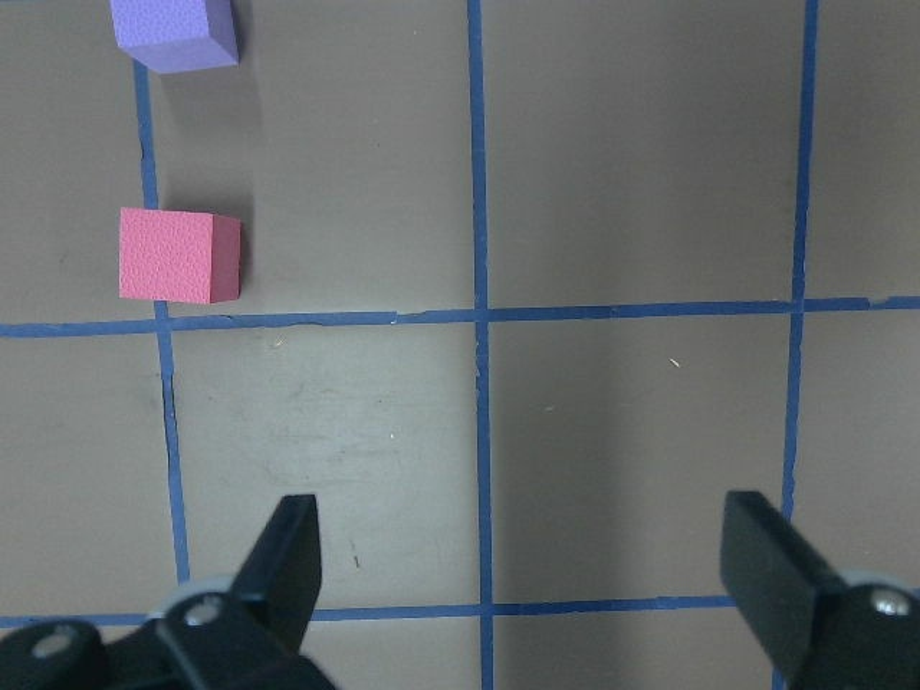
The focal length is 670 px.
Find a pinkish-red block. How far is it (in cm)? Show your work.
Location: (177, 255)
Endpoints: (177, 300), (182, 211)
Size in the image = sqrt((182 - 177)^2 + (300 - 211)^2) = 89 px
Real size: about 5.8 cm
Depth = focal length * real size / size in the image = 670 * 5.8 / 89 = 43.7 cm
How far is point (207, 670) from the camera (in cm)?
8.5
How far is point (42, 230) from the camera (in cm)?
49.4
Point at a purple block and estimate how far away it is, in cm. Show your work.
Location: (167, 35)
Endpoints: (117, 36), (235, 36)
Size in the image = 235 - 117 = 118 px
Real size: about 7.7 cm
Depth = focal length * real size / size in the image = 670 * 7.7 / 118 = 43.7 cm
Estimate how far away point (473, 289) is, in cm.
50.6
